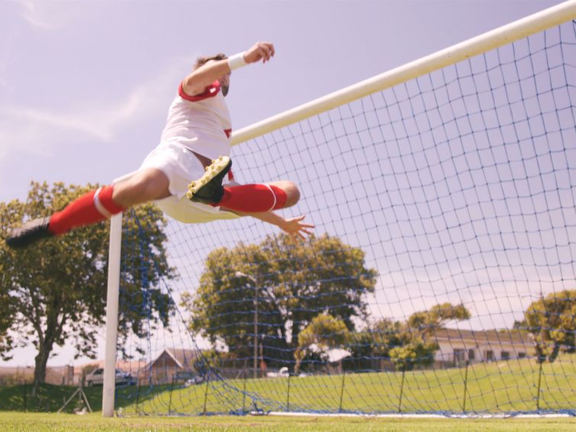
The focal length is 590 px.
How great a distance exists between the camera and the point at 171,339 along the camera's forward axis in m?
11.4

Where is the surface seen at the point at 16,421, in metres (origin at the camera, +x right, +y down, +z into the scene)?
(-3.19, 2.42, 7.21)

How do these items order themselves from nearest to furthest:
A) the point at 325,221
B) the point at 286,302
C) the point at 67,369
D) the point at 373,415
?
the point at 325,221
the point at 373,415
the point at 286,302
the point at 67,369

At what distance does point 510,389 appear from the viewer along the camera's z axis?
15749 mm

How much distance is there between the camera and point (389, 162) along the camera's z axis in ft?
27.1

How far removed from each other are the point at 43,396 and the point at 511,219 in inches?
997

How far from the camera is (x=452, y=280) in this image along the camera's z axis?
8018 millimetres

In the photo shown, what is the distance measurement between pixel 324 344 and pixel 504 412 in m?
4.73

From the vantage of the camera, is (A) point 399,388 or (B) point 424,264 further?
(A) point 399,388

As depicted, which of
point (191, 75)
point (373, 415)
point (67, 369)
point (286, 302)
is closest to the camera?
point (191, 75)

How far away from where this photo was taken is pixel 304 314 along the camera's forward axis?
18.2 meters

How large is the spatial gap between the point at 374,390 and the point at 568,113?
43.5 feet

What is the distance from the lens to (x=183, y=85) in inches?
166

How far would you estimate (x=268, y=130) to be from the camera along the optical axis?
27.1 ft

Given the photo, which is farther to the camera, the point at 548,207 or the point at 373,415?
the point at 373,415

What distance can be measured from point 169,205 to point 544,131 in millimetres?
4769

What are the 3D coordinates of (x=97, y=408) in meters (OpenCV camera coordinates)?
(-8.04, 8.13, 25.67)

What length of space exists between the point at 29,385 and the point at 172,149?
97.0 feet

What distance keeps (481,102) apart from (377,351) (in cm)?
1021

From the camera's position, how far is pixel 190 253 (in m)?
11.3

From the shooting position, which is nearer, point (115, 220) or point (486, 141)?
point (486, 141)

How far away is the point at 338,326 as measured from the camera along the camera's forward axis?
15.1 m

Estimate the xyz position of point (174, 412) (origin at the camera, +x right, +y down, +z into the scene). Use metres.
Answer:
(-2.36, 4.12, 12.60)
